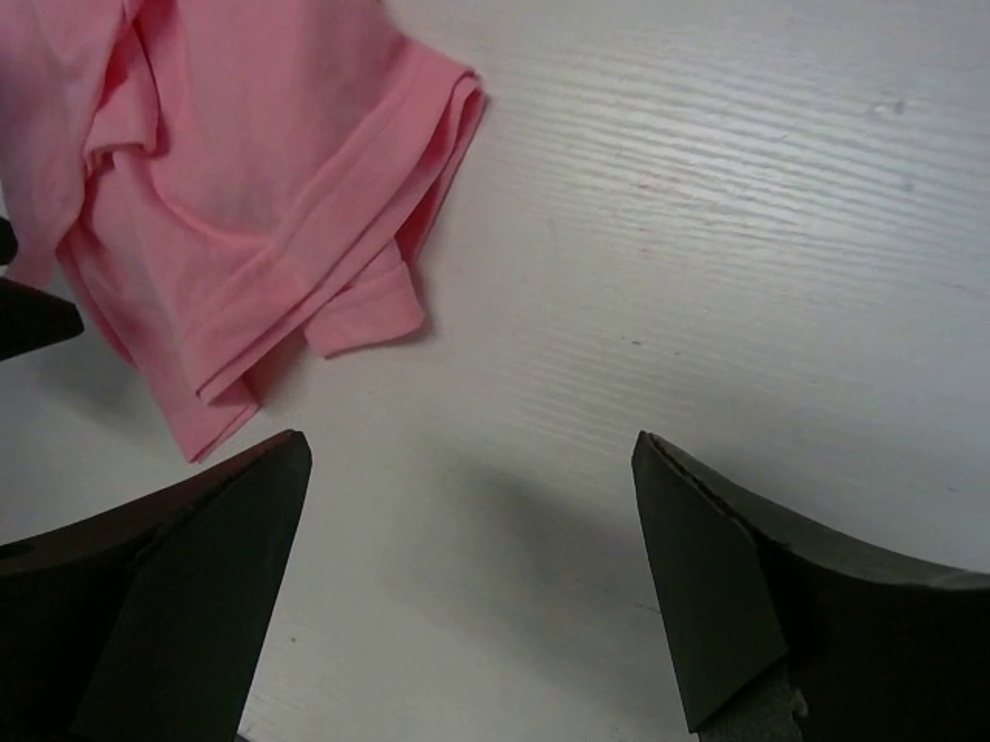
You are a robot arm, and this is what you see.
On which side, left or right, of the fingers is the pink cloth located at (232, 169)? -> Left!
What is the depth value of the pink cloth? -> Roughly 8.1 inches from the viewpoint.
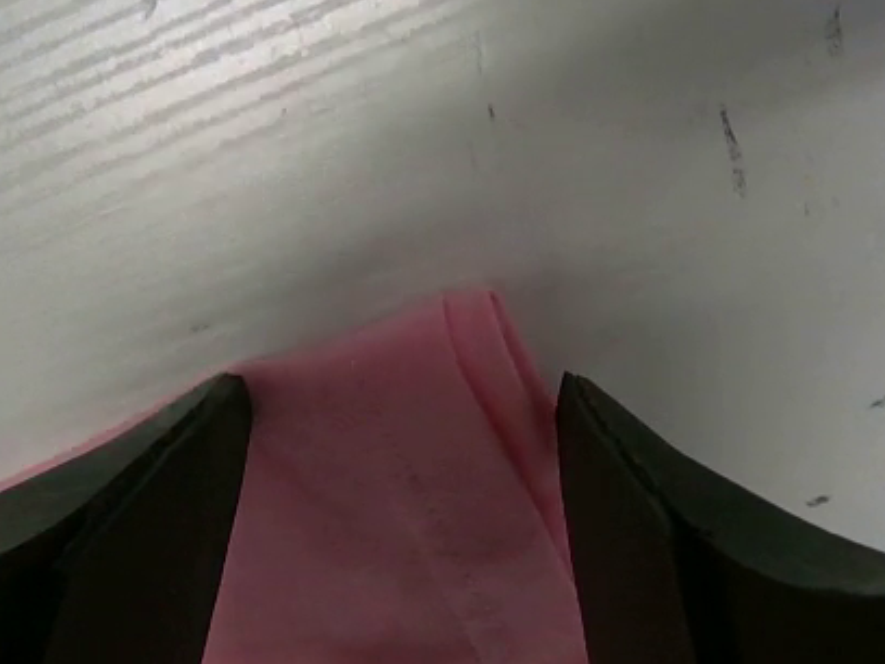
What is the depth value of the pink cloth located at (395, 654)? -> Roughly 6.5 inches from the viewpoint.
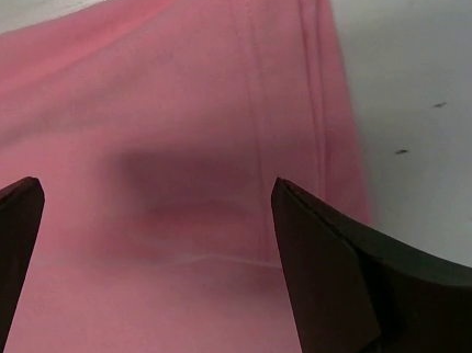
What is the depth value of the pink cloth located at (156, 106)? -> Roughly 7.3 inches from the viewpoint.
